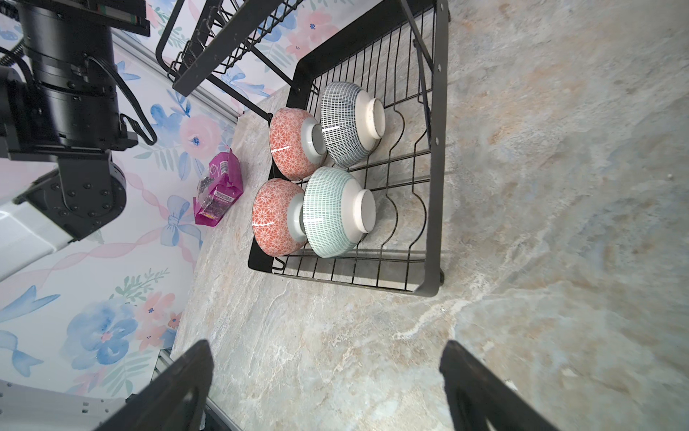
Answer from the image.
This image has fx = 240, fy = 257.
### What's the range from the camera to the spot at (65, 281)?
Depth: 0.508 m.

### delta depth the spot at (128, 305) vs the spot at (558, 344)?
Approximately 0.382 m.

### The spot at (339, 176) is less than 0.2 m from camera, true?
no

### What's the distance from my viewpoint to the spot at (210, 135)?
The camera is 0.803 m from the spot at (210, 135).

